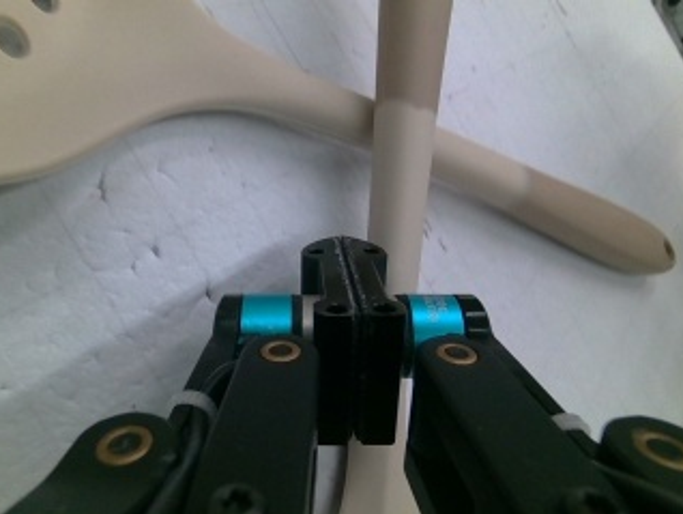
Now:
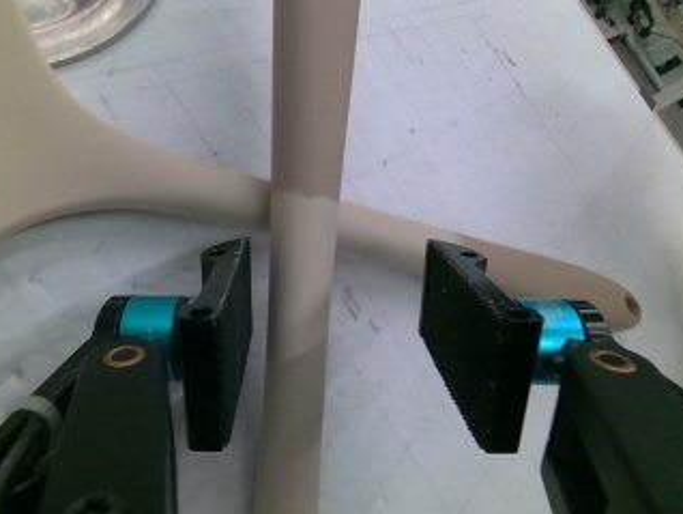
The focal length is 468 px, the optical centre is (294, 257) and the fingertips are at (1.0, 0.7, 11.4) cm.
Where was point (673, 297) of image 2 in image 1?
out of view
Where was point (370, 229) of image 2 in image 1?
[456, 154]
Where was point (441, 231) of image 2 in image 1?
[512, 162]
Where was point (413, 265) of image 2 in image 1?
[485, 192]
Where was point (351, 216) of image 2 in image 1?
[441, 141]
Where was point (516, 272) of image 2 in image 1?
[570, 206]
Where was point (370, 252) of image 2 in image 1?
[452, 177]
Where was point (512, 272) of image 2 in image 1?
[567, 205]
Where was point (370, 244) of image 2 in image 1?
[455, 169]
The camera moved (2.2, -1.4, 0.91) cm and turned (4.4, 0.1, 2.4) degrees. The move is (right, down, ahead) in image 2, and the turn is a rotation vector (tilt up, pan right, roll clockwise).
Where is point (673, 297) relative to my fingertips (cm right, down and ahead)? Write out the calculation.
Same point in image 1: out of view, so can't triangulate
Depth by eye ≈ 25.8 cm
Right of the camera ≈ 21.2 cm
Down from the camera ≈ 2.3 cm
Offset = (right, down, depth) − fingertips = (21.2, 2.3, 25.8) − (1.0, 0.7, 11.4) = (20.2, 1.6, 14.4) cm
Between the fingers? no
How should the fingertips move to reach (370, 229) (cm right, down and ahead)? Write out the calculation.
Same point in image 1: (456, 154)
Lens distortion: small
Corrected for the turn = (456, 154) rotated by (-4.4, -0.1, -2.4) degrees = (449, 185)
Parallax in x = 449 − 370 = 79 px
Pixels from centre = 449 − 294 = 155 px
Depth = (focal length × move right − pixels from centre × move ahead) / parallax = (468 × 2.2 − 155 × 0.91) / 79 = (1029.6 − 141.05) / 79 = 888.55 / 79 = 11.2 cm
Right of the camera = (x − centre x) × depth / focal length = (370 − 294) × 11.2 / 468 = 1.8 cm
Down from the camera = (y − centre y) × depth / focal length = (229 − 257) × 11.2 / 468 = -0.7 cm
Offset = (right, down, depth) − fingertips = (1.8, -0.7, 11.2) − (1.0, 0.7, 11.4) = (0.8, -1.4, -0.2) cm
Between the fingers? maybe
